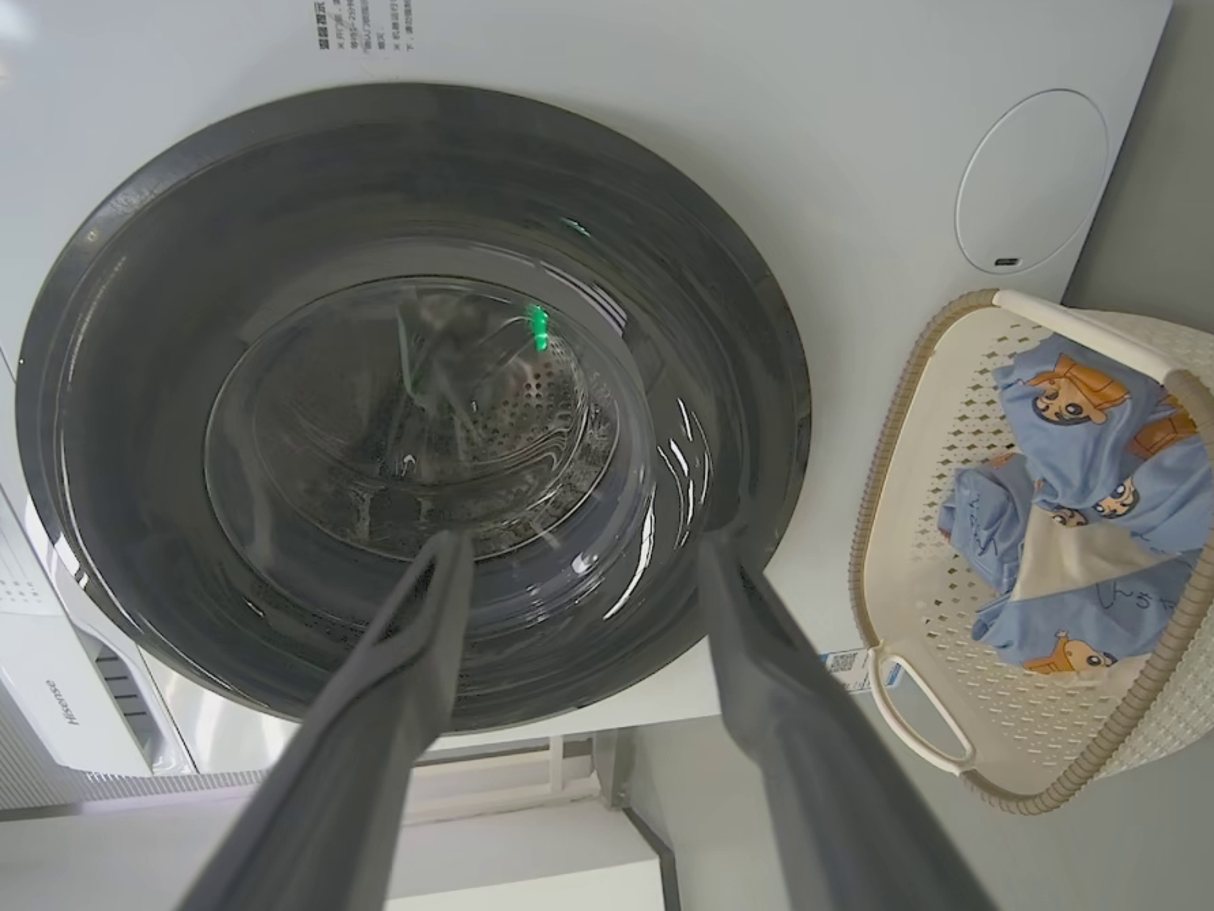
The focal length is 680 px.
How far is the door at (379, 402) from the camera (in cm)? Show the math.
Actual size ~ 44.7 cm
Edges: (18, 372), (807, 439)
Size in pixels = sqrt((807 - 18)**2 + (439 - 372)**2) = 792 px
Distance from the camera = focal length * actual size / size in pixels = 680 * 44.7 / 792 = 38.4 cm
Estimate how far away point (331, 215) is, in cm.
33.8
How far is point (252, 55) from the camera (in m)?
0.313
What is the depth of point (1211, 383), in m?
0.282
